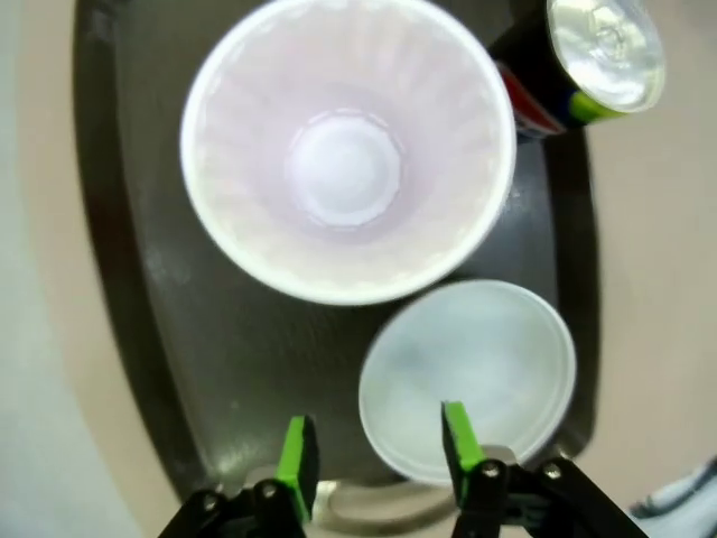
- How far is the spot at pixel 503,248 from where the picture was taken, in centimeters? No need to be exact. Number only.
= 23
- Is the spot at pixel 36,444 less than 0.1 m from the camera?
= no
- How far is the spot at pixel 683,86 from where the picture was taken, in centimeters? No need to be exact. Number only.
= 22
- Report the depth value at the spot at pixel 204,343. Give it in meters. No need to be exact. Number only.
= 0.23
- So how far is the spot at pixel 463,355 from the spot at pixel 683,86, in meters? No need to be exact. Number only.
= 0.28
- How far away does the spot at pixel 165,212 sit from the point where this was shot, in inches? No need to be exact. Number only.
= 8
